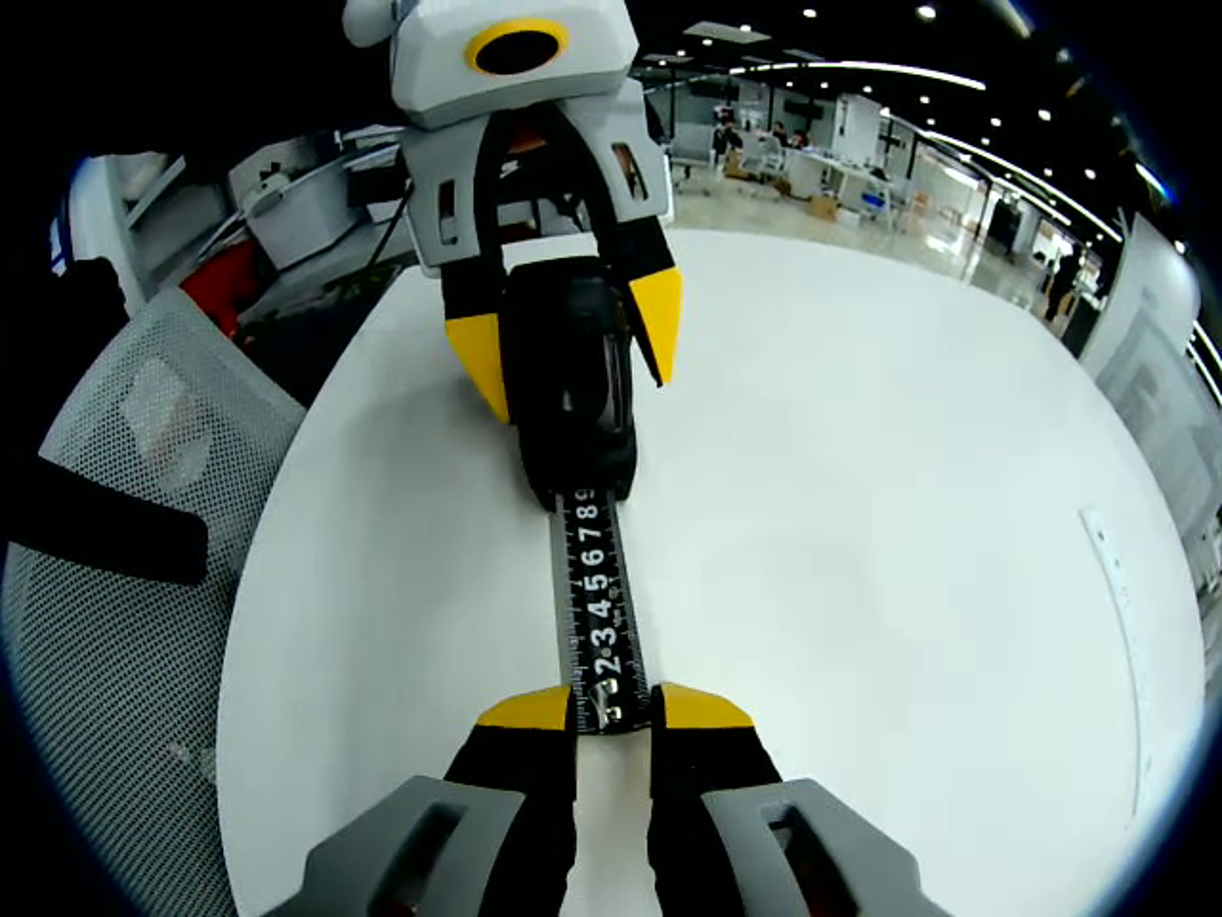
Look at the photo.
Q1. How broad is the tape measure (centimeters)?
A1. approximately 2.3 cm

